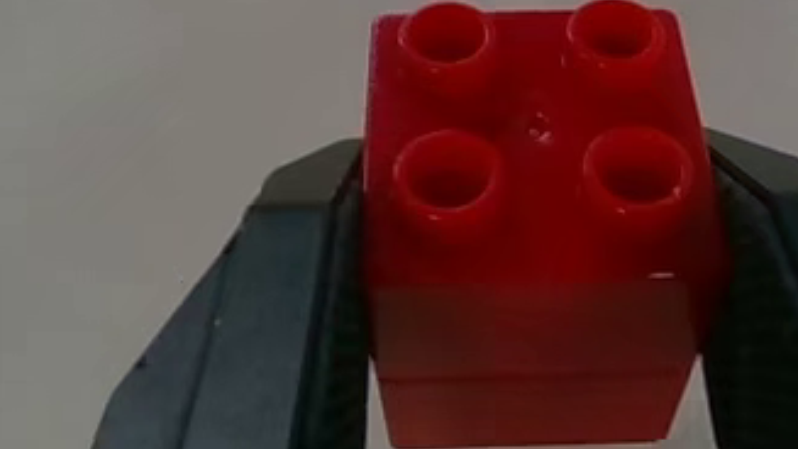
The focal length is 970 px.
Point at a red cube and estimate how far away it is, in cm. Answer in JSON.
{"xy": [538, 220], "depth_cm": 8.0}
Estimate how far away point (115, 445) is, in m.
0.060
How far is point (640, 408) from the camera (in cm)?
9.2
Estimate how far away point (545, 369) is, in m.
0.087
